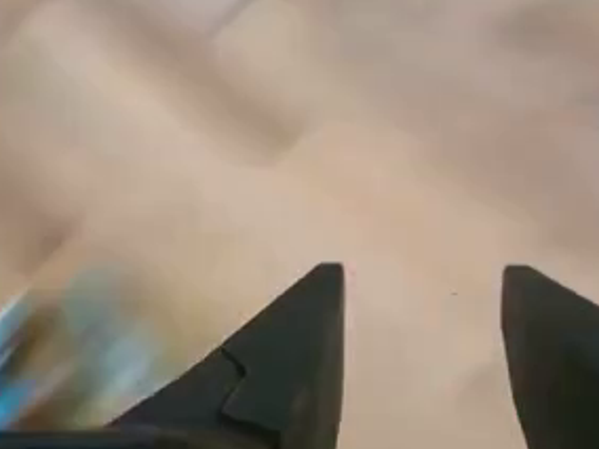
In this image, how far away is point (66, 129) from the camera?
1.492ft

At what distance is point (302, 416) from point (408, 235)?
25.7cm

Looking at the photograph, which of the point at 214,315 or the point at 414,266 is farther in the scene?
the point at 214,315

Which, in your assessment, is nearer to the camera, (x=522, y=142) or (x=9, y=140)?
(x=522, y=142)

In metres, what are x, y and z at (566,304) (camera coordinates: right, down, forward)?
(0.035, 0.010, 0.088)

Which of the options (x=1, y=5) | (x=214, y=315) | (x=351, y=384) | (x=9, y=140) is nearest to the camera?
(x=351, y=384)

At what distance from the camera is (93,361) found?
0.365 meters

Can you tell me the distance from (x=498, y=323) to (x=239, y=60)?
223 millimetres

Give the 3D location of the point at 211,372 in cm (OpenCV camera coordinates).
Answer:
(-0.9, 1.5, 7.2)

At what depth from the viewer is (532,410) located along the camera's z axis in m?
0.091

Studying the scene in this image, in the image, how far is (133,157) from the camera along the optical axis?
41.9 centimetres

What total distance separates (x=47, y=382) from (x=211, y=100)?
178mm

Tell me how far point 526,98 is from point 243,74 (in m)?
0.168

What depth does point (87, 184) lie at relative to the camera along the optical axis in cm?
42.7

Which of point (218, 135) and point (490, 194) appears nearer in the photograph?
point (490, 194)

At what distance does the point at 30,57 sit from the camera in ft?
1.643

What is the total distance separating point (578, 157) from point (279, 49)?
187 millimetres

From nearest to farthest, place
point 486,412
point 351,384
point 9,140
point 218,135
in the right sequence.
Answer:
point 486,412 → point 351,384 → point 218,135 → point 9,140

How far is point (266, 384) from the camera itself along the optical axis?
69 millimetres

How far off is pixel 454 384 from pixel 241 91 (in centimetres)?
20.9

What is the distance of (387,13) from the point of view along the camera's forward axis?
1.241 feet

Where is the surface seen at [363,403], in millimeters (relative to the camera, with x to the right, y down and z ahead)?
(29, 77, 303)

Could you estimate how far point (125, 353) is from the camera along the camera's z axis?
35.4cm
